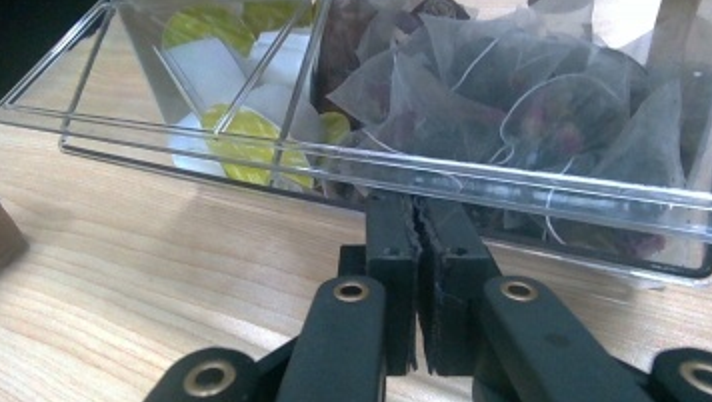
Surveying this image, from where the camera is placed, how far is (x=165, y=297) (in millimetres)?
237

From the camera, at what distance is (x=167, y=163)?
184mm

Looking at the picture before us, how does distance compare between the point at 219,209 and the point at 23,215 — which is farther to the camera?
the point at 23,215

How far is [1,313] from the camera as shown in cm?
26.3

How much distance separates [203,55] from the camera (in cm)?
19.6

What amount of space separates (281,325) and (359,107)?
107 mm

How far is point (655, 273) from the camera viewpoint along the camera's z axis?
0.10 metres

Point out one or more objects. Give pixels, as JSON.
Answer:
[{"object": "clear drawer", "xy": [647, 201]}]

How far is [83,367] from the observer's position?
221 millimetres

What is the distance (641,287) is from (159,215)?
0.27 metres

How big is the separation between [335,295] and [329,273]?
0.493 feet

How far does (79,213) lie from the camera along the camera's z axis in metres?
0.31

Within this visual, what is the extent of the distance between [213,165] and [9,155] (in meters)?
0.34

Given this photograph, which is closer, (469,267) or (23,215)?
(469,267)

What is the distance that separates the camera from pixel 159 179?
31.1 cm

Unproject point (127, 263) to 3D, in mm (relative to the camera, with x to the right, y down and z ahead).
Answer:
(-136, 37, 263)

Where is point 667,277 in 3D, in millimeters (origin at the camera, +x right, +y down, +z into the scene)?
(73, 18, 98)

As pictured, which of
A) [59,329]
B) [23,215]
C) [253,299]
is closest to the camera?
[253,299]
